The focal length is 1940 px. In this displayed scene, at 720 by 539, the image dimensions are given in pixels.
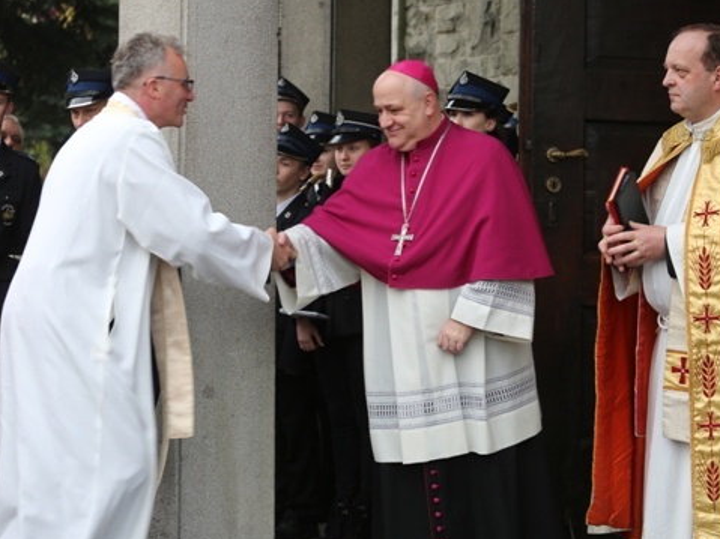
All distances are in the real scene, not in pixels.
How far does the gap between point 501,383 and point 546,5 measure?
1.85 m

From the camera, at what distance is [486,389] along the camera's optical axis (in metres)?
7.36

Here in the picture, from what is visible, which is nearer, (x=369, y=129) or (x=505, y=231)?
(x=505, y=231)

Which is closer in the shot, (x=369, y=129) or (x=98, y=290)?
(x=98, y=290)

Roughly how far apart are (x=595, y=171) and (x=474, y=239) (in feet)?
4.46

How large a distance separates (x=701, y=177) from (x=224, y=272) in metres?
1.78

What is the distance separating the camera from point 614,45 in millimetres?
8552

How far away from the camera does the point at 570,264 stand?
851 cm

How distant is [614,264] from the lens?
731cm

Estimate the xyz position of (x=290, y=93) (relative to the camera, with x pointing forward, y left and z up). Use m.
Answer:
(10.27, 0.37, 0.93)

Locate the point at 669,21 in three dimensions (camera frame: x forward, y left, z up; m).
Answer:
(8.64, -1.38, 1.11)

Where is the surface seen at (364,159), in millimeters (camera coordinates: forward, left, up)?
(7731, -18, 437)

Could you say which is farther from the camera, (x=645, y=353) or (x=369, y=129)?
(x=369, y=129)

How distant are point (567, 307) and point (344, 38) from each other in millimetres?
3937

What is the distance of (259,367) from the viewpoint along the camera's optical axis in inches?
301

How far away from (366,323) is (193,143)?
967 millimetres

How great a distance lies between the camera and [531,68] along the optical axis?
8.38m

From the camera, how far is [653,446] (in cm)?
730

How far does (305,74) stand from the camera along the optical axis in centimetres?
1182

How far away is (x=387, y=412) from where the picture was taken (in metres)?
7.43

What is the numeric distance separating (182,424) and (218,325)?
0.57m
